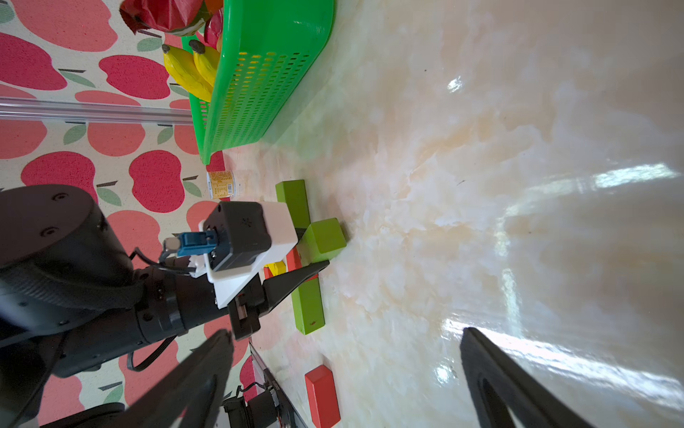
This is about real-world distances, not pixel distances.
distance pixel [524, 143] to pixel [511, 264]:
5.8 cm
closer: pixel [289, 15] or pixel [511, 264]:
pixel [511, 264]
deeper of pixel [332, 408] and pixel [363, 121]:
pixel [332, 408]
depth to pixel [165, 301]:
18.4 cm
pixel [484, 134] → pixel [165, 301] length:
24.5 cm
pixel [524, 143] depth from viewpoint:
11.6 cm
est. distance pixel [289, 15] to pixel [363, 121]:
9.7 cm
